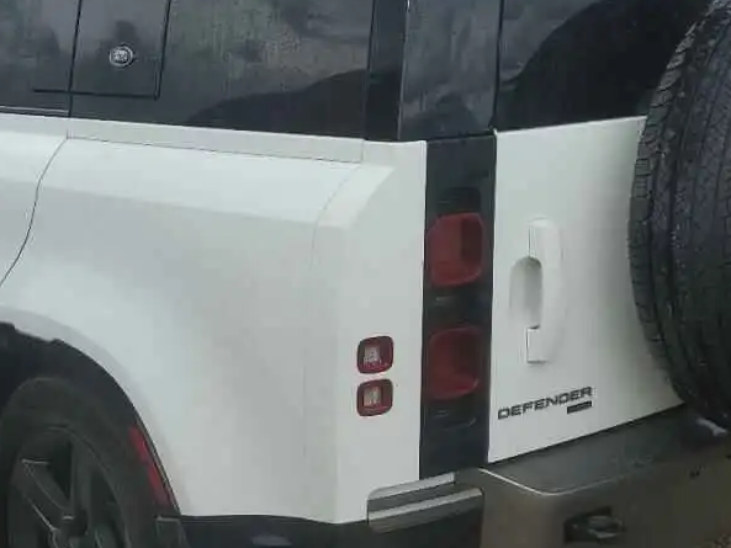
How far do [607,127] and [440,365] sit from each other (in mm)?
549

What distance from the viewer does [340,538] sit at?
211 cm

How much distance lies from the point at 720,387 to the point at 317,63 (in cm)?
90

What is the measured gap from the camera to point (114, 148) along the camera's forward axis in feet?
8.28

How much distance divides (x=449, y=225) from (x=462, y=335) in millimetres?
196

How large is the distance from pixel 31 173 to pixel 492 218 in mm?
1083

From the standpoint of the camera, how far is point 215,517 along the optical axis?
7.32 feet

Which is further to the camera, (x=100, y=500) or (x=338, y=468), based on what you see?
(x=100, y=500)

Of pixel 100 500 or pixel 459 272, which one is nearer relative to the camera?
pixel 459 272

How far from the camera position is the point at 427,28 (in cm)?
206

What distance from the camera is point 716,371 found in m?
2.21

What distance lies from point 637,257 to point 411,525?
0.62m

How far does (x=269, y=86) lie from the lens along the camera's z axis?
7.33 feet

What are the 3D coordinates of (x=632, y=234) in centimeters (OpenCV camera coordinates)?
(47, -7, 225)

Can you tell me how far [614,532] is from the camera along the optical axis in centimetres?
229

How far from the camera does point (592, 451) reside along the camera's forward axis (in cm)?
235

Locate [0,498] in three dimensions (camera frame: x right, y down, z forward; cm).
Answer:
(-84, 51, 286)

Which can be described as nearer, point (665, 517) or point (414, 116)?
point (414, 116)

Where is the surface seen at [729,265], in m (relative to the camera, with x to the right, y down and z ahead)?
(0.60, -0.01, 2.11)

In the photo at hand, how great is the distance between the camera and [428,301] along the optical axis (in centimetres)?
209

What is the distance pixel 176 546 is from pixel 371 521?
41cm
